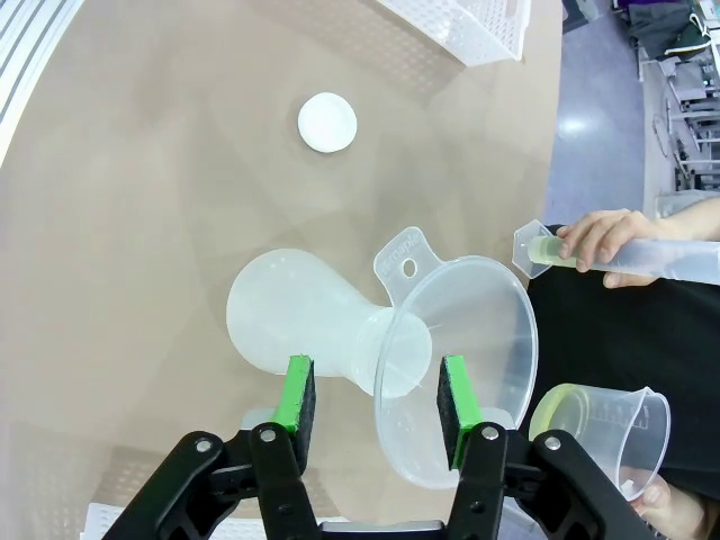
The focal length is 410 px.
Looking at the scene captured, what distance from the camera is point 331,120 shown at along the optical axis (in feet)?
1.152

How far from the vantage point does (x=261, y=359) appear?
1.093ft

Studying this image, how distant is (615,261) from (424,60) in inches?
11.48

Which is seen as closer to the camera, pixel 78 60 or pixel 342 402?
pixel 78 60

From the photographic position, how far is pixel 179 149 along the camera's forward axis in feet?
0.950

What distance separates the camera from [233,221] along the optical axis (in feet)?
1.044

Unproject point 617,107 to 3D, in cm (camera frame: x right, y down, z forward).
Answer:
(185.2, -122.5, 239.7)

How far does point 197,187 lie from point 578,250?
34.4 centimetres

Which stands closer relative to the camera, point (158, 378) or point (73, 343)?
point (73, 343)

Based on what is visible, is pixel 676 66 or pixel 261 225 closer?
pixel 261 225

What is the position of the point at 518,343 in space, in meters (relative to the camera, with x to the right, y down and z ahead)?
(0.071, 0.031, 0.176)

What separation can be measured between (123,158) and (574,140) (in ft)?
7.720

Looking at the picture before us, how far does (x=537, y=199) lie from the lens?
1.720 ft

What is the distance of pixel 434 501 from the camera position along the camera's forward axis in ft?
1.512

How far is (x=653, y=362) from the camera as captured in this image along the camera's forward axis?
38.1cm

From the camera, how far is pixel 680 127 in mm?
3427

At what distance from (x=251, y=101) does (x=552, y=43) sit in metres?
0.520
